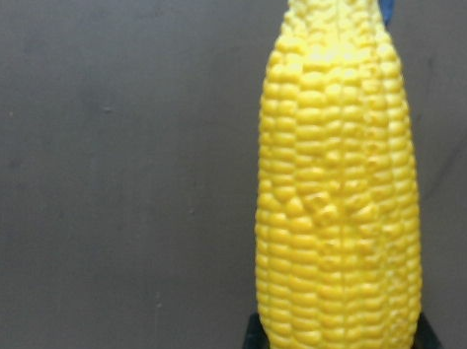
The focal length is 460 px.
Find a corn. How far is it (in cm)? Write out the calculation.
Location: (338, 232)
Opposite edges: (259, 173), (415, 173)
Size in pixels = 415 - 259 = 156 px
Physical size: about 4.1 cm
Distance = focal length * physical size / size in pixels = 460 * 4.1 / 156 = 12.1 cm
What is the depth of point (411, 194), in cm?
11.9
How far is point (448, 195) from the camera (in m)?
0.154
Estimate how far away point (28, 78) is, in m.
0.159
